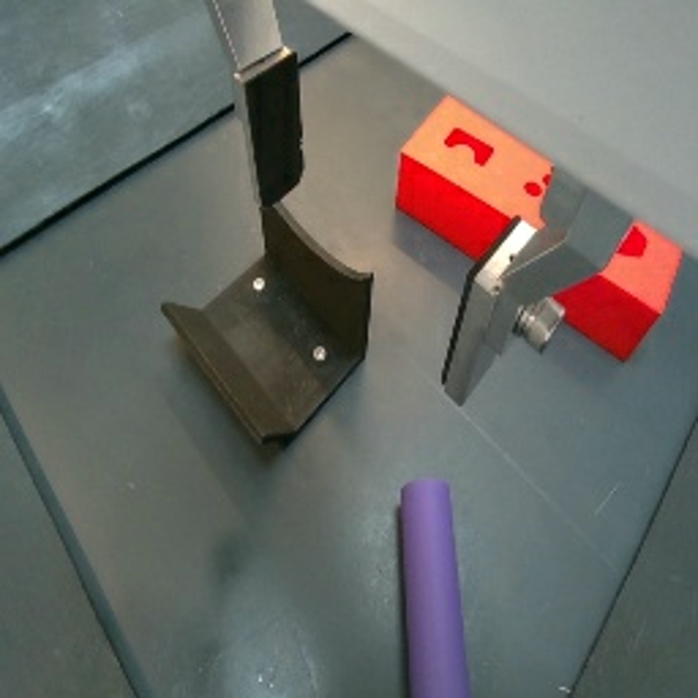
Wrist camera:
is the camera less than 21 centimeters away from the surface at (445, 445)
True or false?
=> False.
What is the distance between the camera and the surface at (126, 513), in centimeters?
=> Estimated at 29.0 centimeters.
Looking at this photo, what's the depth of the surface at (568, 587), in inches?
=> It's roughly 10.8 inches from the lens.
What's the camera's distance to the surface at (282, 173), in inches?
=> Around 7.5 inches.
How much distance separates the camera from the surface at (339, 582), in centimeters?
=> It's about 27.3 centimeters away.
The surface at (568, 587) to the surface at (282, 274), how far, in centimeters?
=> Around 27.8 centimeters.
